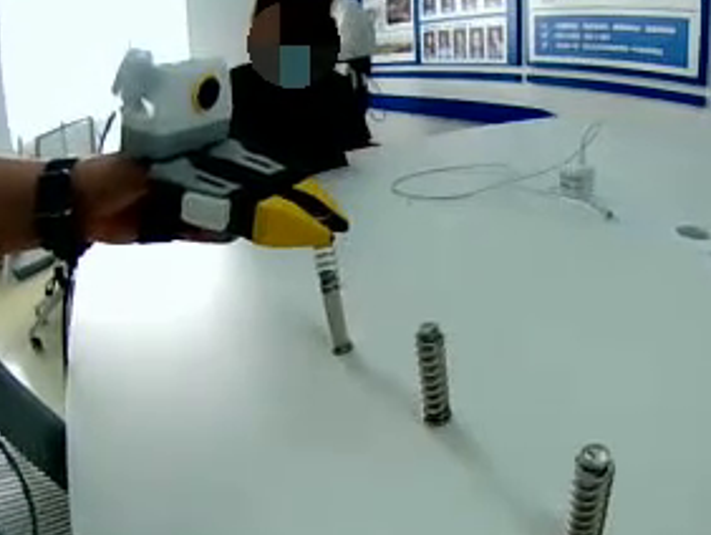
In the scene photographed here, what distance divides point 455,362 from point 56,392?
213.6 cm

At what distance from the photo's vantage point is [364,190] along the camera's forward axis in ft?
2.447

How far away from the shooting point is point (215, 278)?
53.2cm

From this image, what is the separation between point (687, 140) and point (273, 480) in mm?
1081

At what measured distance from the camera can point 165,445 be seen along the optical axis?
302mm

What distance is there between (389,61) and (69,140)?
100.97 inches

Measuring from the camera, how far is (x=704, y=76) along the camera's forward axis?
6.111 ft

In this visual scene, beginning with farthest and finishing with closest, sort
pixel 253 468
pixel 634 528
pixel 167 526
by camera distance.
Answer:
pixel 253 468 → pixel 167 526 → pixel 634 528

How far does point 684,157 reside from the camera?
80.6 cm

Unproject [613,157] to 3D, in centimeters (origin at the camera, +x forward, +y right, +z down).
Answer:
(80.8, 42.2, -19.7)

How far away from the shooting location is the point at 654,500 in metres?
0.197

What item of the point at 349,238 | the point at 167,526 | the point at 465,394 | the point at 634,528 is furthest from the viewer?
the point at 349,238

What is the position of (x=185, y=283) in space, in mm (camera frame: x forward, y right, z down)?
(534, -178, 12)

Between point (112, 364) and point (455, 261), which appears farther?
point (455, 261)

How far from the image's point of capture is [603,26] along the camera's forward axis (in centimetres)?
227.7

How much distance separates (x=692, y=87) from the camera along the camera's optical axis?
1.940m

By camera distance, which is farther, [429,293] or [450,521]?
[429,293]

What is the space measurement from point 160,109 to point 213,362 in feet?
0.594

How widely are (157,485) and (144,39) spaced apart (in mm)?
4514

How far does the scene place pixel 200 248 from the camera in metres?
0.631

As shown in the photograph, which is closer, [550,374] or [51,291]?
[550,374]

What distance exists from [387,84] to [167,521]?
4.434m

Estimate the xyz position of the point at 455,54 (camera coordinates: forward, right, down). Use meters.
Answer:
(3.431, 0.604, -1.482)
